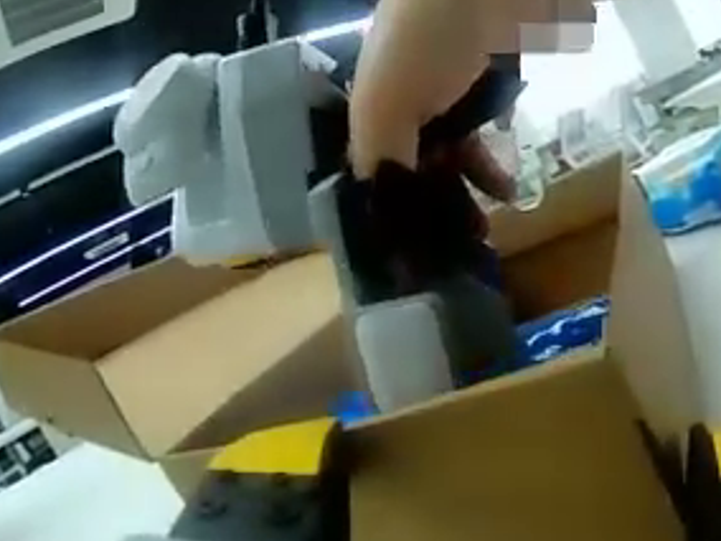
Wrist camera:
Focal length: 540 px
* **the spot at pixel column 209, row 288 camera range (cm):** 37.8
* **nearer the camera, the spot at pixel column 194, row 130 or the spot at pixel column 628, row 105:** spot at pixel column 194, row 130
* **depth of the spot at pixel column 313, row 316 (cm):** 28.3
